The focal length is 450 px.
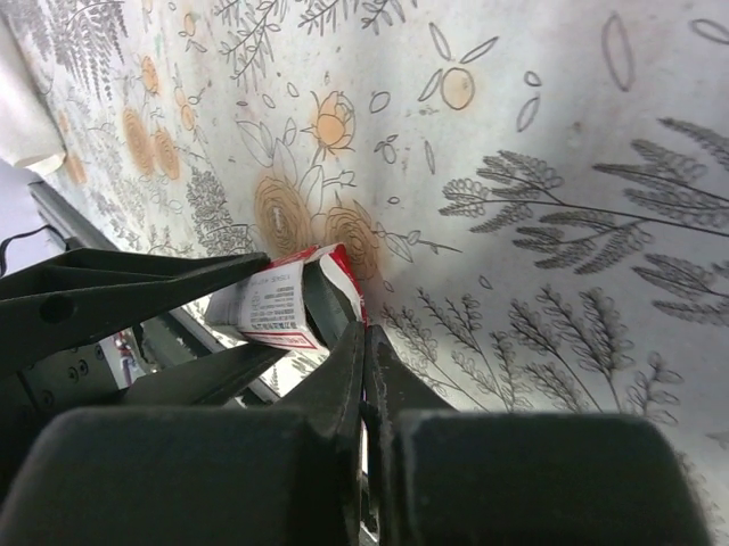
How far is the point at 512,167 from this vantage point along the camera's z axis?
101mm

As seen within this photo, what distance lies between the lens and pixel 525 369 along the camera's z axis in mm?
118

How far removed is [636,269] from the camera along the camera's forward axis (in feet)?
0.293

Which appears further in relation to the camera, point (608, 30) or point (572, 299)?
point (572, 299)

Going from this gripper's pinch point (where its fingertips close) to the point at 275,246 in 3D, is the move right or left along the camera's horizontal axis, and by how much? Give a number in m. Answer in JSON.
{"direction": "left", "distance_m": 0.039}

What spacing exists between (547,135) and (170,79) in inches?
7.26

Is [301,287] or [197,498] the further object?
[301,287]

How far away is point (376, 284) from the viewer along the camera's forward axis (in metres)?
0.151

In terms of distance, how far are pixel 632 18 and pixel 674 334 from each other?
0.059m

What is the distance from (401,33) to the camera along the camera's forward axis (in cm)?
10.9

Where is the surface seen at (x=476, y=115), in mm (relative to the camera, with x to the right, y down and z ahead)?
(25, -38, 103)

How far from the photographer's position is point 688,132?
75mm

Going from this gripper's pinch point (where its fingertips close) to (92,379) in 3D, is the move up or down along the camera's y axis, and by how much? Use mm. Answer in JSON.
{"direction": "down", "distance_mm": 22}

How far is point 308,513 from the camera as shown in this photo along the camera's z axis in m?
0.042

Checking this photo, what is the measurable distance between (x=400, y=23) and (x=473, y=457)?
0.352ft

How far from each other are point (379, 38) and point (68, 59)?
0.298 m

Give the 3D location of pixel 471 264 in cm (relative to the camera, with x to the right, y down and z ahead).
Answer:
(2.7, -0.4, 11.9)

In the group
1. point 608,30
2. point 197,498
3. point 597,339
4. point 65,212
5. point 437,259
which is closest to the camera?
point 197,498

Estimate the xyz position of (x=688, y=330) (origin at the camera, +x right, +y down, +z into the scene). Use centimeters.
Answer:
(6.2, 1.0, 8.6)

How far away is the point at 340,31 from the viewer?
12.3 cm

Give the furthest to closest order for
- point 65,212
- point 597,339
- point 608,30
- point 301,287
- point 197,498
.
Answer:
point 65,212 → point 301,287 → point 597,339 → point 608,30 → point 197,498

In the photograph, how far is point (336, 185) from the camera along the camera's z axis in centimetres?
14.7

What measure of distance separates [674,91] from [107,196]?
38.7cm

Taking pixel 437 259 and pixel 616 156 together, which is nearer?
pixel 616 156

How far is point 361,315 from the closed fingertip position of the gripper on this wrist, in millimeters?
6

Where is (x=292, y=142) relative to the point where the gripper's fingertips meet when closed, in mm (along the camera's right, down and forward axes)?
(-26, -66, 7)
